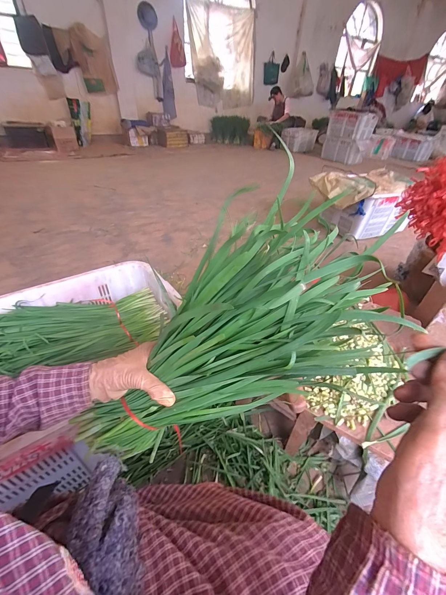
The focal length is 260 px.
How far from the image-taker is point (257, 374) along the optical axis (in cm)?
29.7

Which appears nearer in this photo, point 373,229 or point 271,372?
point 271,372

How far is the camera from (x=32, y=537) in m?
0.200

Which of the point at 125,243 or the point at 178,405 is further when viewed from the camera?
the point at 125,243

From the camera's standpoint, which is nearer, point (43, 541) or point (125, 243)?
point (43, 541)

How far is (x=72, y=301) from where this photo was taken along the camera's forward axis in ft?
2.734

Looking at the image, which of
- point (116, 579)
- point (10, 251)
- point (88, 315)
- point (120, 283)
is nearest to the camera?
point (116, 579)

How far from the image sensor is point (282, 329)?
11.24 inches

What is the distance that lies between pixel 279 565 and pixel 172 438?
564mm

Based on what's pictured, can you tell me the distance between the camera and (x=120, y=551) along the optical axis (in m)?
0.278

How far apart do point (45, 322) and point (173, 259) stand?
1125 millimetres

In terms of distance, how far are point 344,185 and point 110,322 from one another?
191.3 cm

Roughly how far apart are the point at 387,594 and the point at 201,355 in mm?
231

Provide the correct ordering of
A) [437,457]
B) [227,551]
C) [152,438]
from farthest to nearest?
[152,438], [227,551], [437,457]

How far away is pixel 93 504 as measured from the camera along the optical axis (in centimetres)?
30.5

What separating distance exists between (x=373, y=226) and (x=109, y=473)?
2.366 metres

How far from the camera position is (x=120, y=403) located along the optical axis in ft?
1.223

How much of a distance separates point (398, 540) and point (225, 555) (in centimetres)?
24.4

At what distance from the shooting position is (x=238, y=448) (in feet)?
2.534

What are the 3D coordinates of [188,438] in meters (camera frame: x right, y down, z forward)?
(-0.105, 0.430, 0.789)

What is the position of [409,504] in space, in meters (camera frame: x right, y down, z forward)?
(0.112, 0.125, 0.156)

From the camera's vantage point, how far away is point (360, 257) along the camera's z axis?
26.7 centimetres

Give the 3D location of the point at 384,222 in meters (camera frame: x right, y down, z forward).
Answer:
(1.324, -0.618, 2.117)
